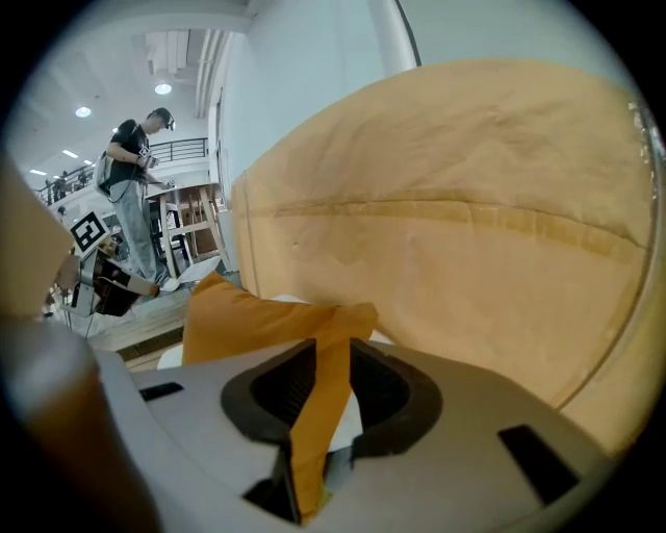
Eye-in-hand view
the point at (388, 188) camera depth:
23cm
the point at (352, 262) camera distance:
33cm
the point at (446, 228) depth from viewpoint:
18cm
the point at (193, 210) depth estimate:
158cm
